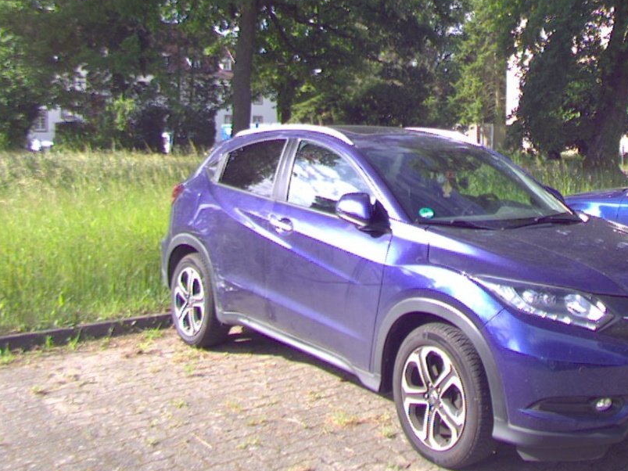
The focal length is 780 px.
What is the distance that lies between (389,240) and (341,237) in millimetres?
384

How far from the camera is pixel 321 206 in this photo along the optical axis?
464 centimetres

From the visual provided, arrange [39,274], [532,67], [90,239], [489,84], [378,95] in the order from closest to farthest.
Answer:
1. [39,274]
2. [90,239]
3. [532,67]
4. [378,95]
5. [489,84]

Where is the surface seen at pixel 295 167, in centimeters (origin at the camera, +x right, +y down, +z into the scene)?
(-10, -41, 490)

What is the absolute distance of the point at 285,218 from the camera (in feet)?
15.6

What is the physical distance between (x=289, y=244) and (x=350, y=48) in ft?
82.7

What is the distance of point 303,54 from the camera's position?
28.7 metres

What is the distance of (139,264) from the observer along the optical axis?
23.5 feet

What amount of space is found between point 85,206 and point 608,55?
77.3 feet

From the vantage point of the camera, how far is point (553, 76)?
22687 millimetres

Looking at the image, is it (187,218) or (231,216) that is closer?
(231,216)

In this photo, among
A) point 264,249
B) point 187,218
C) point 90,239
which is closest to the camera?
point 264,249

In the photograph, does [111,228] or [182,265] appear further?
[111,228]

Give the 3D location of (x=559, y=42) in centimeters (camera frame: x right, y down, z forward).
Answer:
(733, -552, 2207)

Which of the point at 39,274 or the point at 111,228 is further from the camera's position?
the point at 111,228

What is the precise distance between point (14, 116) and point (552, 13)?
109 feet

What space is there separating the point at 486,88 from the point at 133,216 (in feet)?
204

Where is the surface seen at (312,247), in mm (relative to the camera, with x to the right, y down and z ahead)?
(3, 63, 4550)

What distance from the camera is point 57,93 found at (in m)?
44.0

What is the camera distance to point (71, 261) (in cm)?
707

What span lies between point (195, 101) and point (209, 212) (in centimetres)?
3971

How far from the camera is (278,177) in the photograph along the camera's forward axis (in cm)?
516

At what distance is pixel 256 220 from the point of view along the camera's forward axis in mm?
5082
